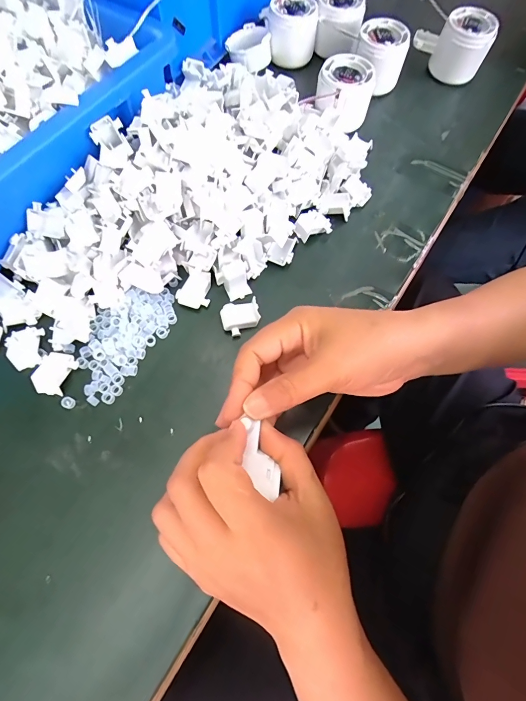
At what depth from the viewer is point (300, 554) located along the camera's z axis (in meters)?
0.181

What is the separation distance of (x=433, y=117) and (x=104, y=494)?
51.0cm

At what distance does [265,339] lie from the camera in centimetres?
23.2

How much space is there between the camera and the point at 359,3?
1.322 ft

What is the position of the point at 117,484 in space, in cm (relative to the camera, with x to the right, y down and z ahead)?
(-10.8, 10.0, 26.2)

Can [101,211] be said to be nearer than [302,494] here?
No

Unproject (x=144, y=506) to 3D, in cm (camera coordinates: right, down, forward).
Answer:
(-8.7, 11.4, 25.8)

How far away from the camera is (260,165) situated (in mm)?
335

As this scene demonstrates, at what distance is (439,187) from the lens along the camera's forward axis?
37.5cm

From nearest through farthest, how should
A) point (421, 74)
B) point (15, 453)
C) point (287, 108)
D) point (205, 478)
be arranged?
1. point (205, 478)
2. point (15, 453)
3. point (287, 108)
4. point (421, 74)

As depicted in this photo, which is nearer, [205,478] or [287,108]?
[205,478]

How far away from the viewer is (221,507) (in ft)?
0.584

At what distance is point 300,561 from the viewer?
7.13 inches

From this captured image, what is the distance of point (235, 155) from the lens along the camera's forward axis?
0.323 meters

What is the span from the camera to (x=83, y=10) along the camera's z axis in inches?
13.38

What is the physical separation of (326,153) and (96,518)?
1.256 ft

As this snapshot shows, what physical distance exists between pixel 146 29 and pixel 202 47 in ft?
0.312

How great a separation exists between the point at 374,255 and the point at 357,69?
20.0 centimetres

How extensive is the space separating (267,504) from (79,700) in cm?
17.8

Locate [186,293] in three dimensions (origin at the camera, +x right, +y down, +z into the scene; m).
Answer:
(-0.068, -0.051, 0.313)

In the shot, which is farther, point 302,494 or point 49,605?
point 49,605

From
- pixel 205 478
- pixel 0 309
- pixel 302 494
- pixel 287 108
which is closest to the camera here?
pixel 205 478

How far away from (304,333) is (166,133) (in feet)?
0.703
